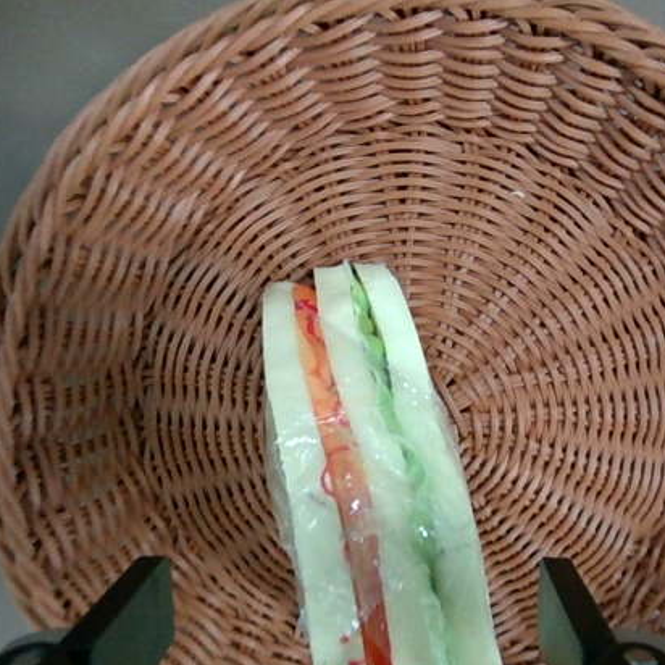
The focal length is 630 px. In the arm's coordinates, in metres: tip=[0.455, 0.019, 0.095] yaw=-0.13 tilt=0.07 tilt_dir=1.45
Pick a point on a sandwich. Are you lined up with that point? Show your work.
Sandwich: pixel (370, 506)
Where the gripper would land: (359, 568)
Error right in the image ≈ 0.003 m
Error up in the image ≈ 0.015 m
Image right, in the arm's axes = (cos(yaw), sin(yaw)) = (cos(-0.13), sin(-0.13)) = (0.992, -0.130)
Image up, in the arm's axes = (-sin(yaw), cos(yaw)) = (0.130, 0.992)
Move = error right × image right + error up × image up = 0.003 × (0.992, -0.130) + 0.015 × (0.130, 0.992) = (0.005, 0.014) m
Target = tip + move = (0.455, 0.019) + (0.005, 0.014) = (0.460, 0.033) m
Length of the move = √(0.005² + 0.014²) = 0.015 m
Lined up (within 0.02 m)? 0.015 < 0.02, so yes
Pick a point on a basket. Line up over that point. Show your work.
Basket: pixel (643, 294)
Where the gripper would land: (359, 568)
Error right in the image ≈ 0.104 m
Error up in the image ≈ 0.072 m
Image right, in the arm's axes = (cos(yaw), sin(yaw)) = (cos(-0.13), sin(-0.13)) = (0.992, -0.130)
Image up, in the arm's axes = (-sin(yaw), cos(yaw)) = (0.130, 0.992)
Move = error right × image right + error up × image up = 0.104 × (0.992, -0.130) + 0.072 × (0.130, 0.992) = (0.113, 0.058) m
Target = tip + move = (0.455, 0.019) + (0.113, 0.058) = (0.568, 0.077) m
Length of the move = √(0.113² + 0.058²) = 0.127 m
Lined up to begin with (within 0.02 m)? 0.127 ≥ 0.02, so no
